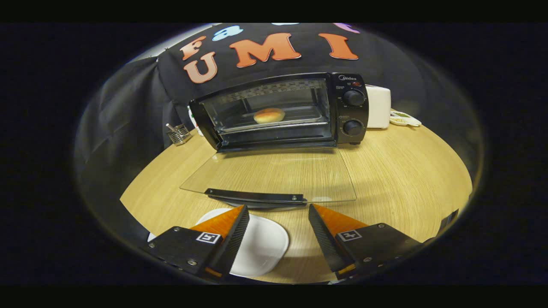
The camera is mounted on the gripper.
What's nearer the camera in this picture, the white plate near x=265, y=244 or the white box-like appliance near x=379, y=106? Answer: white plate
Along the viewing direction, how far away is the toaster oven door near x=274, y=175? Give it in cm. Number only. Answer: 25.2
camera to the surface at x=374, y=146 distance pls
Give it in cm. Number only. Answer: 25.5
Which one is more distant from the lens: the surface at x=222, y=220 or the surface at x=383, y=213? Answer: surface at x=383, y=213
